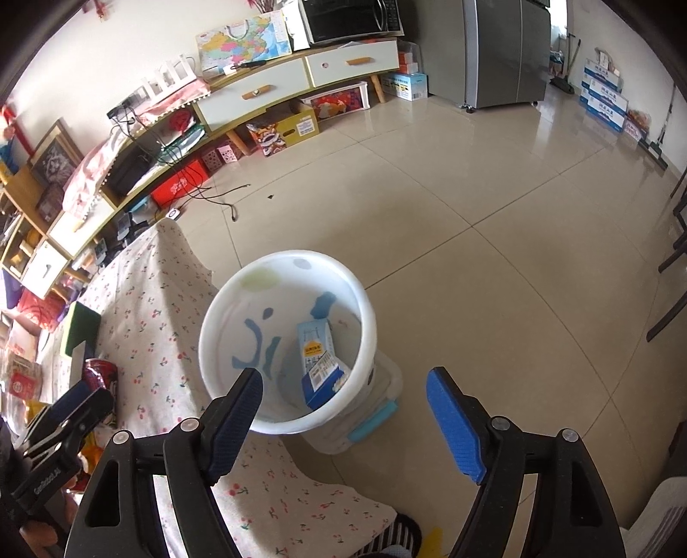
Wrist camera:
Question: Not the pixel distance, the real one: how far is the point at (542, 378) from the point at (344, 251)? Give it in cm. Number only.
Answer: 56.5

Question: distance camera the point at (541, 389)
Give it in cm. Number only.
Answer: 42.4

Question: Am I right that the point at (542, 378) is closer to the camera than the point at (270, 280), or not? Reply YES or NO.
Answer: NO

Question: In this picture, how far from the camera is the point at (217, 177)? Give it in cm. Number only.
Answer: 100.6

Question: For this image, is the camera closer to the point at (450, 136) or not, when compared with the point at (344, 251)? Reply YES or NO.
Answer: NO

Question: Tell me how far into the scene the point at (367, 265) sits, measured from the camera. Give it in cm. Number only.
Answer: 63.6

